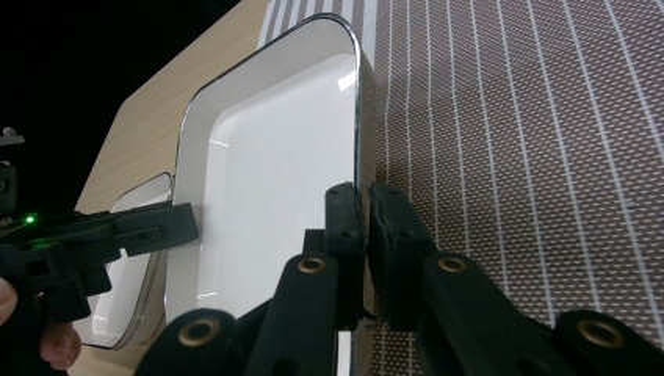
| the point at 246,149 camera range | 20.8 centimeters |
| the point at 614,238 to the point at 246,149 straight line | 17.9 centimeters |
| the point at 174,220 ↔ the point at 135,259 distance | 19.3 centimeters |
| the point at 174,220 z-depth | 19.7 centimeters |
| which farther the point at 614,238 vs the point at 230,143 | The point at 230,143 |
